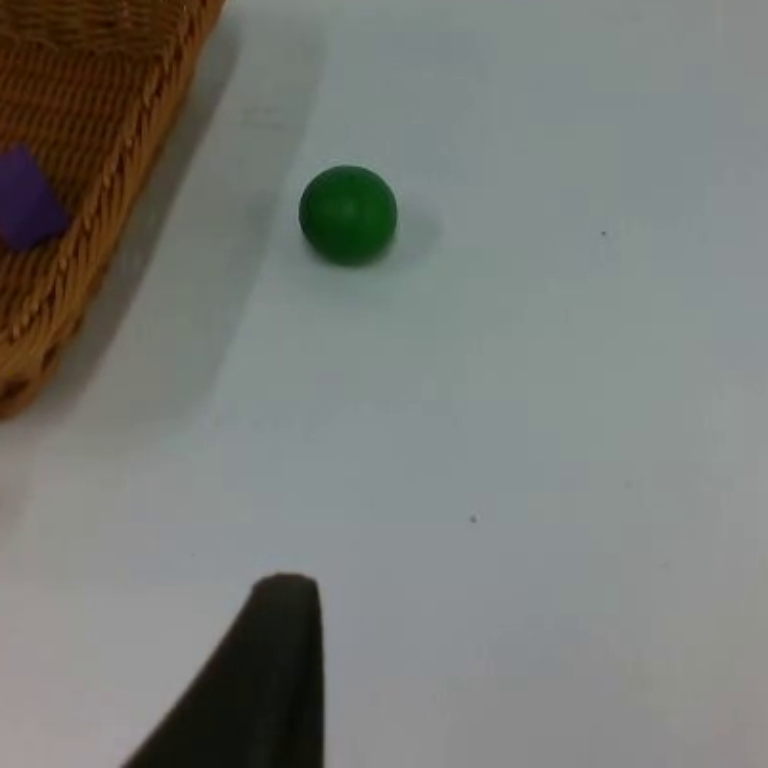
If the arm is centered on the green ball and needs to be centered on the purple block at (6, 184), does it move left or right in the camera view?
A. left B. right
A.
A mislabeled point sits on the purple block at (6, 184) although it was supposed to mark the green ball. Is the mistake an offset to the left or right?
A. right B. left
B.
